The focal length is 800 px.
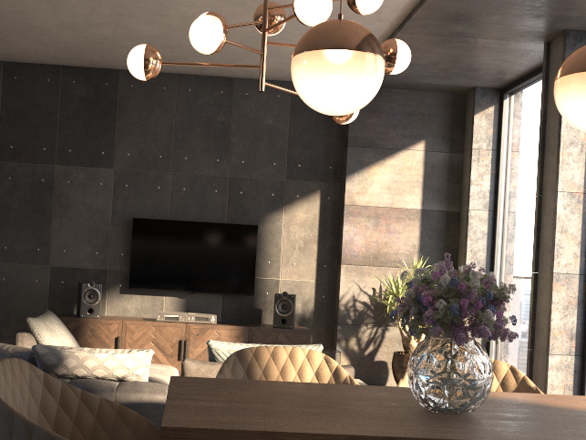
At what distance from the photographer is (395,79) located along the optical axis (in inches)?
312

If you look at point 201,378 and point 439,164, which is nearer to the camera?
point 201,378

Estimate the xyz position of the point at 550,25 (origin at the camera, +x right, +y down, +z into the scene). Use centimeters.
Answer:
(187, -142, 609)

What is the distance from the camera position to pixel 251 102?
832 cm

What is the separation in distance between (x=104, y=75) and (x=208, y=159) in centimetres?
135

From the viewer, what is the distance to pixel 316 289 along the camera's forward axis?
829 cm

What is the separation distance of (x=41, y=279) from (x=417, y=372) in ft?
21.5

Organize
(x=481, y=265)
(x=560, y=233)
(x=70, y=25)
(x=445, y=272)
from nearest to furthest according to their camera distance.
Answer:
(x=445, y=272) < (x=560, y=233) < (x=70, y=25) < (x=481, y=265)

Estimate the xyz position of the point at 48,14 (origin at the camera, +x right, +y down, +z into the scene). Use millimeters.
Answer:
(-1960, -1651, 6439)

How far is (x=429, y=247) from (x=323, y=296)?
1.19m

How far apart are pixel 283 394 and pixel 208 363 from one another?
1.44m

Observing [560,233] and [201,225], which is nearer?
[560,233]

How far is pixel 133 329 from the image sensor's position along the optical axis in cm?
752

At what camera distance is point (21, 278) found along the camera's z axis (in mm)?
7921

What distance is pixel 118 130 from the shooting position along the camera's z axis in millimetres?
8128

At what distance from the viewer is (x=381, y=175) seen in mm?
8237

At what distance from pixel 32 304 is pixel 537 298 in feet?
15.7

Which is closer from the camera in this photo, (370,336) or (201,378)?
(201,378)

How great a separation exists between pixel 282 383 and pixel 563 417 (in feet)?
2.56

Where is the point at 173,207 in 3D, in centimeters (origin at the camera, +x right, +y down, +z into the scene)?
(-122, -13, 815)

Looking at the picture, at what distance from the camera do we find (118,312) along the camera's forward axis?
803 centimetres

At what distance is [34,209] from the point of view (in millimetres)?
7975

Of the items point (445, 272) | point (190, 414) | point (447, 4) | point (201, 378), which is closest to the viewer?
point (190, 414)
